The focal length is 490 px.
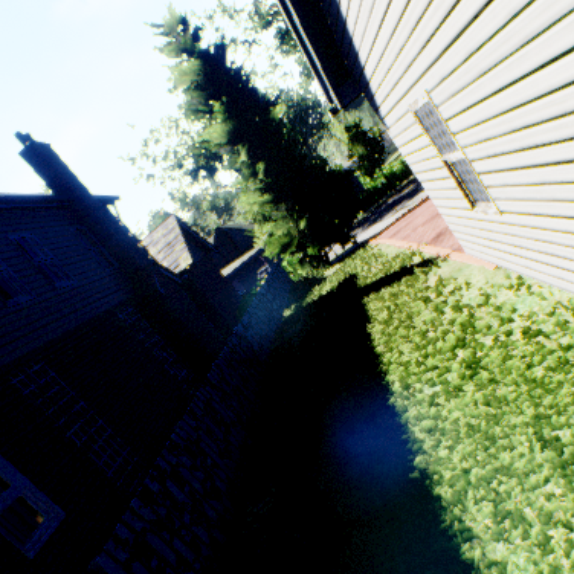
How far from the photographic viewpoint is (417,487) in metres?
3.64

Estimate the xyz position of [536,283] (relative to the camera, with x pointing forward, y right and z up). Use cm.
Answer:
(565, 295, 3)

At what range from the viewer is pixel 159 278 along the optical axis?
1677 centimetres

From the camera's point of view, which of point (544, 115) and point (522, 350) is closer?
point (544, 115)

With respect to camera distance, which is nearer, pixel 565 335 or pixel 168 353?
pixel 565 335

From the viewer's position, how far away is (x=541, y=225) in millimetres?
4713

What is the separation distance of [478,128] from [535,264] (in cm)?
183

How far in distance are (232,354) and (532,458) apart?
7.38 metres

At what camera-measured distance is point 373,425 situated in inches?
194

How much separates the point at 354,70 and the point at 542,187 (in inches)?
179

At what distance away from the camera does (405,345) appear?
6.41 m

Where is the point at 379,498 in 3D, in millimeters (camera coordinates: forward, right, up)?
(3781, 770, -1752)

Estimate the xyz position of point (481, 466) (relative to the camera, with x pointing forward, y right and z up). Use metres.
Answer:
(3.46, 1.48, -1.36)

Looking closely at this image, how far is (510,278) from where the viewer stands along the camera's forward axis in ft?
21.3

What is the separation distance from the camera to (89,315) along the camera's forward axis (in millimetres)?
12719

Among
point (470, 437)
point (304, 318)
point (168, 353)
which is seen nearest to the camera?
point (470, 437)

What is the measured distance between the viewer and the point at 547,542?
100 inches

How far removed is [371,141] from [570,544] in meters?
40.2

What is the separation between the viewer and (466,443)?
365 centimetres

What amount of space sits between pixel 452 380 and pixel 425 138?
335 cm

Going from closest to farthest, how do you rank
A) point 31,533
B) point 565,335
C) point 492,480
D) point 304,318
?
1. point 492,480
2. point 565,335
3. point 31,533
4. point 304,318

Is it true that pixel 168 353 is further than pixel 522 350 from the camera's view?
Yes

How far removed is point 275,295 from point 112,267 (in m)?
5.67
